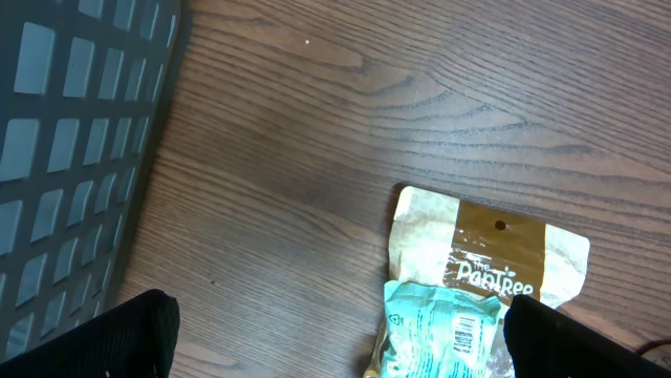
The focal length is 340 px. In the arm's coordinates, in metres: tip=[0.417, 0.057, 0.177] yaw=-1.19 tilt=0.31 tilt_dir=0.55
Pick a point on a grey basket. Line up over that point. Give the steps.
Grey basket: at (87, 61)
Where the gripper would land: (347, 197)
Gap right in the picture ≈ -0.115 m
Gap up in the picture ≈ 0.081 m
Picture right, in the arm's axes = (cos(yaw), sin(yaw)) = (cos(-1.19), sin(-1.19)) = (0.372, -0.928)
Picture up, in the arm's axes = (-sin(yaw), cos(yaw)) = (0.928, 0.372)
Move = gap right × picture right + gap up × picture up = -0.115 × (0.372, -0.928) + 0.081 × (0.928, 0.372) = (0.032, 0.137) m
New position = tip + move = (0.417, 0.057) + (0.032, 0.137) = (0.449, 0.194) m
Length of the move = √(0.032² + 0.137²) = 0.141 m
Lined up to begin with (within 0.02 m)? 0.141 ≥ 0.02, so no
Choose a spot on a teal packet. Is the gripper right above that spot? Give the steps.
Teal packet: at (441, 323)
Where the gripper would land: (347, 197)
Gap right in the picture ≈ 0.067 m
Gap up in the picture ≈ -0.080 m
Picture right, in the arm's axes = (cos(yaw), sin(yaw)) = (cos(-1.19), sin(-1.19)) = (0.372, -0.928)
Picture up, in the arm's axes = (-sin(yaw), cos(yaw)) = (0.928, 0.372)
Move = gap right × picture right + gap up × picture up = 0.067 × (0.372, -0.928) + (-0.080) × (0.928, 0.372) = (-0.049, -0.092) m
New position = tip + move = (0.417, 0.057) + (-0.049, -0.092) = (0.368, -0.035) m
Length of the move = √((-0.049)² + (-0.092)²) = 0.104 m
Lined up (within 0.02 m)? 0.104 ≥ 0.02, so no
